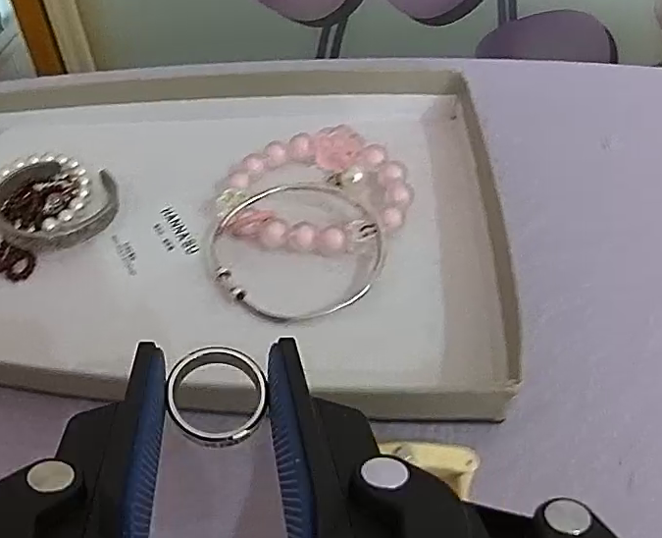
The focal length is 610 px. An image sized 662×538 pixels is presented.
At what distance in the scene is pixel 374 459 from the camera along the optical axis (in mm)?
84

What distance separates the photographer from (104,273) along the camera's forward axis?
10.24 inches

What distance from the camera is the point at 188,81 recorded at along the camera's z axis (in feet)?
1.059

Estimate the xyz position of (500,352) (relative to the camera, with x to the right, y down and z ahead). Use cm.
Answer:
(6.3, 3.1, 21.6)

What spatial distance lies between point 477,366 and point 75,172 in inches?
8.91

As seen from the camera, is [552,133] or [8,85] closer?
[552,133]

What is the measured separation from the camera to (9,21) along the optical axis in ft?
7.011

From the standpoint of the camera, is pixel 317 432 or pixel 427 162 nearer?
pixel 317 432

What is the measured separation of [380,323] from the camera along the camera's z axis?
0.238 metres

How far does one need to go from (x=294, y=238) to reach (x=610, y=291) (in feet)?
0.462

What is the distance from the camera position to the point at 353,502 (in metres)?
0.079

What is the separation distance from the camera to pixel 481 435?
206 millimetres

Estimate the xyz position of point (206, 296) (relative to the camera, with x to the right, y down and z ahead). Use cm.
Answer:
(-5.2, 1.2, 25.1)

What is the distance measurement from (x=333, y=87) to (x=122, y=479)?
0.278 metres

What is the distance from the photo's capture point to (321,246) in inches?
10.20

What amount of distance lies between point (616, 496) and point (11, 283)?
27.1 centimetres

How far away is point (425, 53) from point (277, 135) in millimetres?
476

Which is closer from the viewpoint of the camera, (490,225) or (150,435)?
(150,435)

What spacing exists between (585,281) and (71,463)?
22.6 cm

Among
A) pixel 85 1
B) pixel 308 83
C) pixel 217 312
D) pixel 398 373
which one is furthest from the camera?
pixel 85 1

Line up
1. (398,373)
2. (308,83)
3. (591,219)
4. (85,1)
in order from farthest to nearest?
(85,1), (308,83), (591,219), (398,373)

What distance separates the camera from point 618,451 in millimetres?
197

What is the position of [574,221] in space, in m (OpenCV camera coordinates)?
(0.117, -0.020, 0.272)
